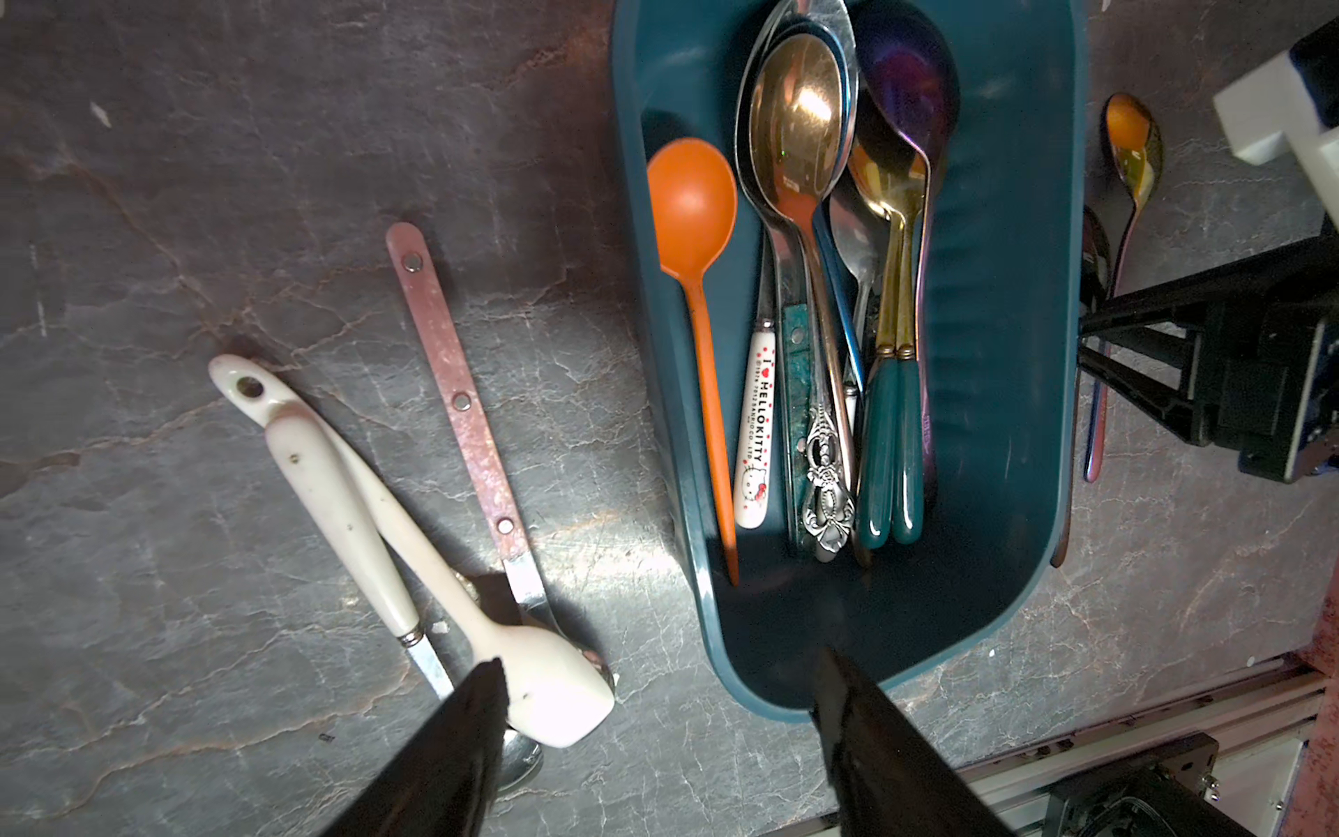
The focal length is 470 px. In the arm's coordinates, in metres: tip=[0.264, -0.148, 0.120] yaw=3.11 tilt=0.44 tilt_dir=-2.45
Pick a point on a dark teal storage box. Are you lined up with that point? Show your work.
Dark teal storage box: at (941, 591)
Going straight down, the gripper lands at: (578, 497)
Offset right in the image ~ 0.153 m
Offset up in the image ~ -0.045 m
Image right, in the arm's axes = (cos(yaw), sin(yaw)) = (cos(3.11), sin(3.11)) = (-1.000, 0.032)
Image up, in the arm's axes = (-sin(yaw), cos(yaw)) = (-0.032, -1.000)
Move = offset right * image right + offset up * image up = 0.153 * (-1.000, 0.032) + (-0.045) * (-0.032, -1.000) = (-0.152, 0.050) m
New position = tip + move = (0.264, -0.148) + (-0.152, 0.050) = (0.112, -0.098) m
Distance to move = sqrt((-0.152)**2 + 0.050**2) = 0.160 m
Lined up (within 0.02 m)? 0.160 >= 0.02, so no
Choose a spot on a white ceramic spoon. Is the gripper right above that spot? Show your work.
White ceramic spoon: at (560, 695)
Going straight down, the gripper lands at: (578, 497)
Offset right in the image ~ -0.014 m
Offset up in the image ~ -0.065 m
Image right, in the arm's axes = (cos(yaw), sin(yaw)) = (cos(3.11), sin(3.11)) = (-1.000, 0.032)
Image up, in the arm's axes = (-sin(yaw), cos(yaw)) = (-0.032, -1.000)
Move = offset right * image right + offset up * image up = -0.014 * (-1.000, 0.032) + (-0.065) * (-0.032, -1.000) = (0.016, 0.065) m
New position = tip + move = (0.264, -0.148) + (0.016, 0.065) = (0.280, -0.083) m
Distance to move = sqrt(0.016**2 + 0.065**2) = 0.067 m
Lined up (within 0.02 m)? 0.067 >= 0.02, so no
